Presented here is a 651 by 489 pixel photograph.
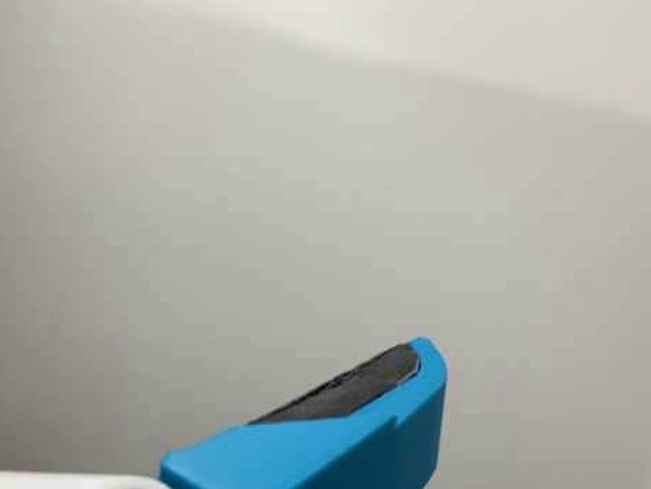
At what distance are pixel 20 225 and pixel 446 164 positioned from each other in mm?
548

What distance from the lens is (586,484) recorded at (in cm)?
75.0

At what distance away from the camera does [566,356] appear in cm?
77.1

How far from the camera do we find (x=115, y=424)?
30.80 inches

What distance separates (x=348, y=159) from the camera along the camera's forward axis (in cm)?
81.8

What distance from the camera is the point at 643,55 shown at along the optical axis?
0.820 meters

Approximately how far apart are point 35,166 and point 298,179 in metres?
0.336

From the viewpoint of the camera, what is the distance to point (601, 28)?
82.7 cm

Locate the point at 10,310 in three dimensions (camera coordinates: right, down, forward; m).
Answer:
(-0.395, 0.084, 0.809)

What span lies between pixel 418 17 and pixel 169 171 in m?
0.381

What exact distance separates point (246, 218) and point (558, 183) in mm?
401

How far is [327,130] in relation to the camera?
2.704 ft

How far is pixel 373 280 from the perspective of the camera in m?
0.795

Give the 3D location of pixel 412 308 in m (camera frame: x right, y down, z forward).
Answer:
(0.110, 0.080, 0.788)

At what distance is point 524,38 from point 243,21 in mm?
367

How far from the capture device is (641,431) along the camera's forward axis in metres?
0.756

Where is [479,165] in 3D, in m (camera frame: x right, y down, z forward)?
(0.199, -0.101, 0.810)

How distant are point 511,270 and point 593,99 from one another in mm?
246
